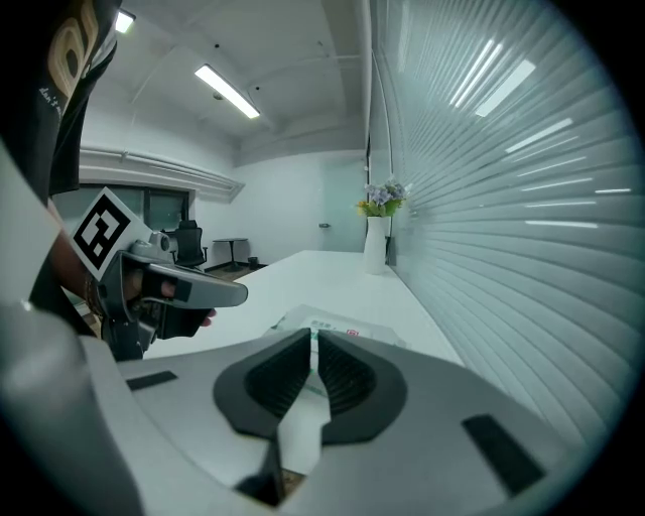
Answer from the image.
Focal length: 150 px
Query: Which is nearer to us in this shot, the spot at pixel (321, 324) or the spot at pixel (242, 202)?
Result: spot at pixel (321, 324)
Query: The pack located at (341, 327) is how far from the camera (m)? Leave out the unit.
Result: 0.21
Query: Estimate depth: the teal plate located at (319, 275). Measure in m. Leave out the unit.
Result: Not found
